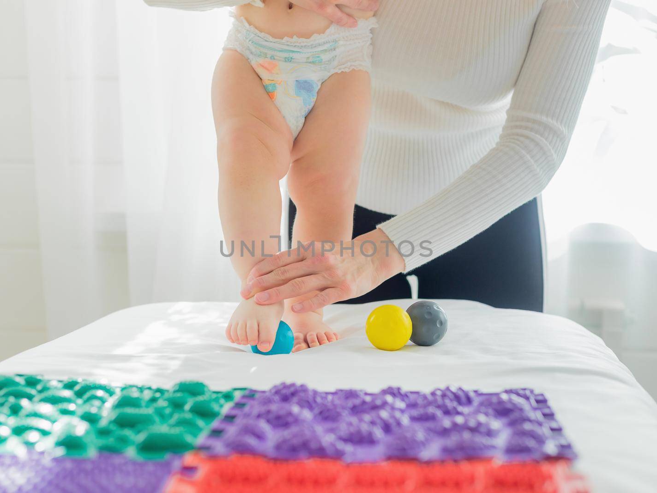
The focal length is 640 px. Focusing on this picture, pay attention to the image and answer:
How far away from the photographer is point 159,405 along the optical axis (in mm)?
647

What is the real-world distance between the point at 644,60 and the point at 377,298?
1097 millimetres

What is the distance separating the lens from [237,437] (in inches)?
21.9

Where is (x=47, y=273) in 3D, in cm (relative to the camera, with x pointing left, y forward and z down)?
(96, 217, 9)

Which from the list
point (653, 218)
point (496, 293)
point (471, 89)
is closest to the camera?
point (471, 89)

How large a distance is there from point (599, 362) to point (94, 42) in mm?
1902

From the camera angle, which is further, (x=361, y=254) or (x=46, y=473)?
(x=361, y=254)

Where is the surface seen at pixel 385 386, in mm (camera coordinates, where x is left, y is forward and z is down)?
(-66, 744, 164)

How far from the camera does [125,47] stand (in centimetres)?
206

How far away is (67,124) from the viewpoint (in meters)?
2.12

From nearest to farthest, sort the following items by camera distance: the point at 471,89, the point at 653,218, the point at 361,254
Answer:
the point at 361,254, the point at 471,89, the point at 653,218

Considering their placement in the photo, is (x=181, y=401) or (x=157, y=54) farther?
(x=157, y=54)

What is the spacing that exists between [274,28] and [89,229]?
4.22 ft

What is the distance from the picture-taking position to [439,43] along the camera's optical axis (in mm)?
1169

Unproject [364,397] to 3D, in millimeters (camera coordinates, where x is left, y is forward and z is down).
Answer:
(-38, 677, 160)

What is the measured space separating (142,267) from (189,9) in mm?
1207

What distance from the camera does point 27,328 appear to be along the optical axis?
2.30 meters

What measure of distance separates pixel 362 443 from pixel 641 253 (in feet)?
5.53

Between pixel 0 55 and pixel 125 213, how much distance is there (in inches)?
28.5

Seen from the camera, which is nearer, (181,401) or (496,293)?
(181,401)

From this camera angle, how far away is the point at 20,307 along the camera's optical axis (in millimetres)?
2288

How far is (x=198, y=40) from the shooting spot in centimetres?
201

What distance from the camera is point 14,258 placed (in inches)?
89.5
